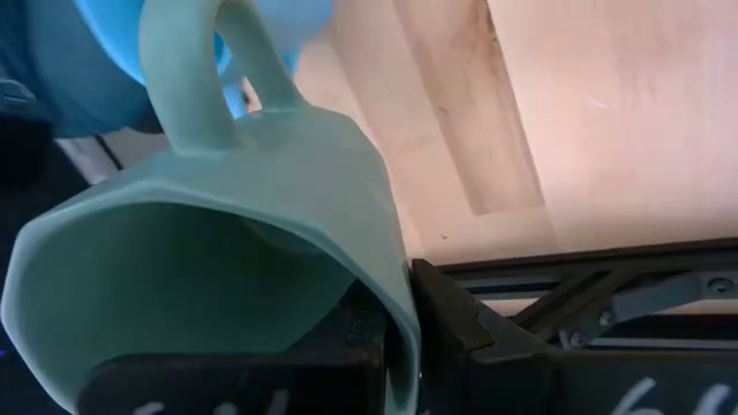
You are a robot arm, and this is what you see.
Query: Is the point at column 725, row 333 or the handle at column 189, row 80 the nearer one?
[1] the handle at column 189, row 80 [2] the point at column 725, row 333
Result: [1]
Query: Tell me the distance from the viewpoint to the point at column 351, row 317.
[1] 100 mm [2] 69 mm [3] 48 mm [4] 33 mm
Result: [2]
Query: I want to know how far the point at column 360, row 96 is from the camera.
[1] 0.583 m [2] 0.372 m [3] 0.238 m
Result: [3]
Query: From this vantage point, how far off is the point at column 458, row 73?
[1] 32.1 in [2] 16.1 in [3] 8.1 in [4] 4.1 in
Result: [3]
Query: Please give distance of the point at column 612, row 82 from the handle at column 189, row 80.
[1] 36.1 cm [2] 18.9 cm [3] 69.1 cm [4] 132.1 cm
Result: [2]
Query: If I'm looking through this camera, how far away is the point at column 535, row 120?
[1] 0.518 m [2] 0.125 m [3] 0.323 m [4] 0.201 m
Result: [4]
